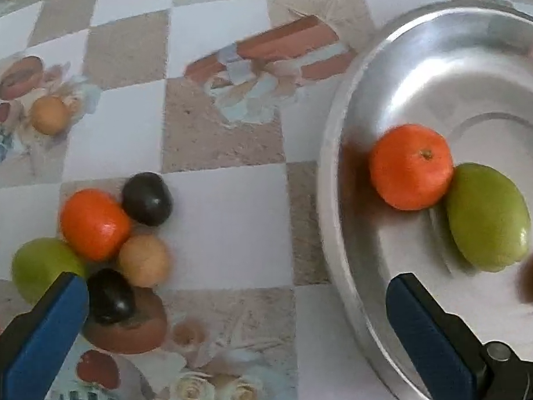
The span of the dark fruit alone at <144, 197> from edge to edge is 2.3 cm.
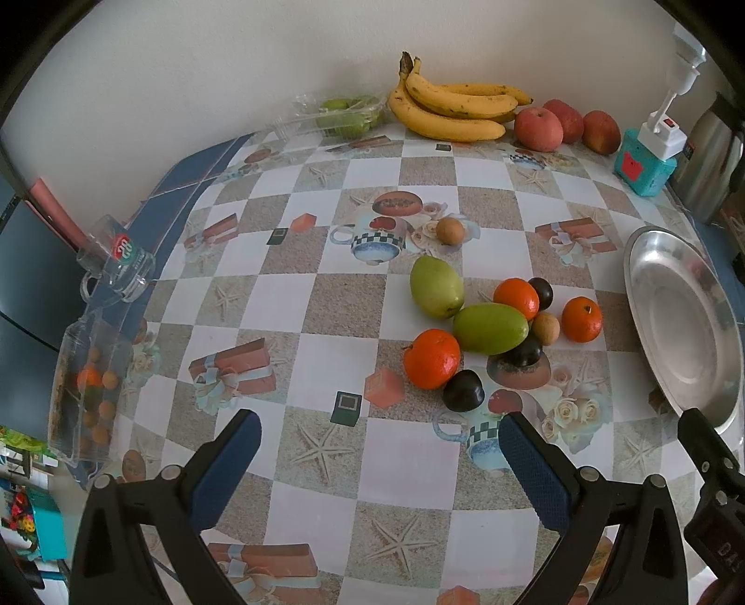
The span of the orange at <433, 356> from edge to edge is 3.9 cm.
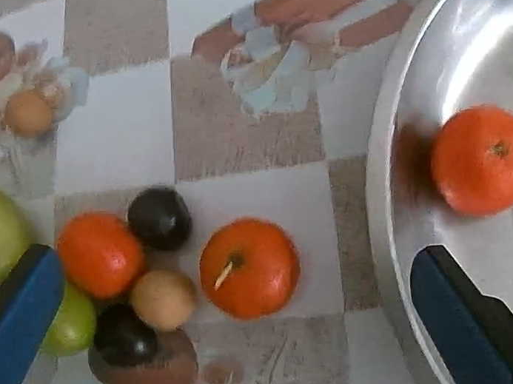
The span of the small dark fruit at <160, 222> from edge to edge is 2.3 cm.
